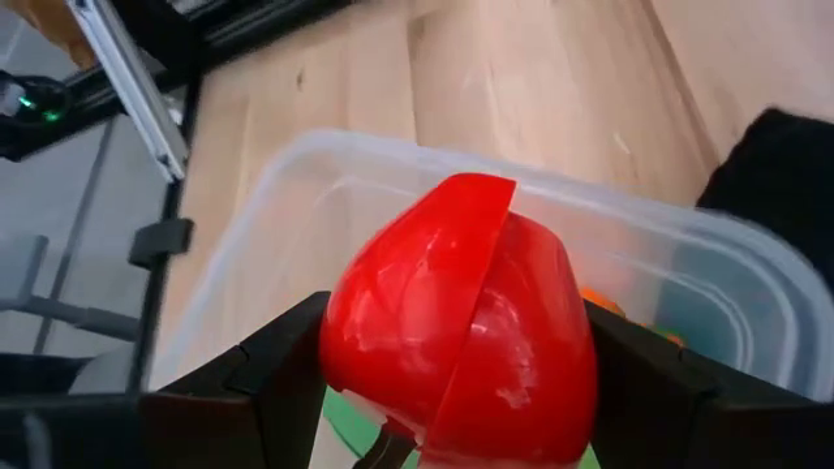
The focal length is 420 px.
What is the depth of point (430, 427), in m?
0.064
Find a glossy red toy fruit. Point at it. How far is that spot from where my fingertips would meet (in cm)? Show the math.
Where the fingertips would meet: at (455, 308), depth ≈ 10.9 cm
Glossy red toy fruit: at (459, 345), depth ≈ 6.5 cm
Forward = object depth - fingertip depth = 6.5 - 10.9 = -4.4 cm
Right of the fingertips ≈ -0.4 cm
Down from the fingertips ≈ -0.2 cm
Total distance = √(forward² + right² + down²) = √((-4.4)² + (-0.4)² + (-0.2)²) = 4.4 cm
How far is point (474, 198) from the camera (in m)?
0.079
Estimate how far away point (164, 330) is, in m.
0.282
